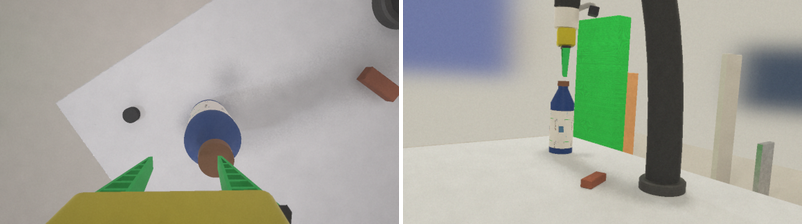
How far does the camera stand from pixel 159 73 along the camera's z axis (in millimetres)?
353

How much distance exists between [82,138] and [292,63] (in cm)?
37.0

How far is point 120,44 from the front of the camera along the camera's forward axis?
125.2cm

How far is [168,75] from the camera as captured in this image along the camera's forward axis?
1.158 ft

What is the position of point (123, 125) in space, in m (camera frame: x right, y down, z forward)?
(-0.128, 0.023, 0.367)

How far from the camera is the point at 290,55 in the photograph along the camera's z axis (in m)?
0.346

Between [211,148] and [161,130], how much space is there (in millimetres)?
205

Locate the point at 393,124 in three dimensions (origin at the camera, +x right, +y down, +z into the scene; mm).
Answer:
(323, 21, 363)

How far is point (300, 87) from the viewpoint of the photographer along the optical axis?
354mm

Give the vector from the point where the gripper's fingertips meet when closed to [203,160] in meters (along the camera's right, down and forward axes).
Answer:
(0.014, 0.001, 0.012)

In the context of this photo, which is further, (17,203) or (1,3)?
(17,203)

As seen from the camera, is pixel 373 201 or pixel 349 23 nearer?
pixel 349 23

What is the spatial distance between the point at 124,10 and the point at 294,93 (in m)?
1.174

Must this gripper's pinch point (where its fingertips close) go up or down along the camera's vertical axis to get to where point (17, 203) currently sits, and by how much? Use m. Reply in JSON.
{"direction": "down", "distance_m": 0.561}

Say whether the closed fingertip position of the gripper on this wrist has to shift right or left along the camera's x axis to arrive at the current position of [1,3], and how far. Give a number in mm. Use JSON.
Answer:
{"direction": "left", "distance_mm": 1104}

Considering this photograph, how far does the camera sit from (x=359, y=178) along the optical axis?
0.379 metres

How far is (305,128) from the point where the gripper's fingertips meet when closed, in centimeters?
27.4

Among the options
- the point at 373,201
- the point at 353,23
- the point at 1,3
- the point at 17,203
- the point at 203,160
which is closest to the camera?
the point at 203,160

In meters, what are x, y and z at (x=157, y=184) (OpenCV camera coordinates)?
(-0.074, 0.128, 0.384)

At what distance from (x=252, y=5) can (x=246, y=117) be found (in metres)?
0.176

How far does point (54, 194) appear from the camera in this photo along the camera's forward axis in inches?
55.34

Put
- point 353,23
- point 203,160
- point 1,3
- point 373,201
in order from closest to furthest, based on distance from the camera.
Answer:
point 203,160 < point 353,23 < point 373,201 < point 1,3

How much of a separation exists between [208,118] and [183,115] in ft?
0.480

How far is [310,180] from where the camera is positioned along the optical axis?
380 mm

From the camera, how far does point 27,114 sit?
4.339 ft

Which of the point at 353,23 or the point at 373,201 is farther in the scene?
the point at 373,201

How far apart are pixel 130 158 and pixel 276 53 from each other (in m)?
0.300
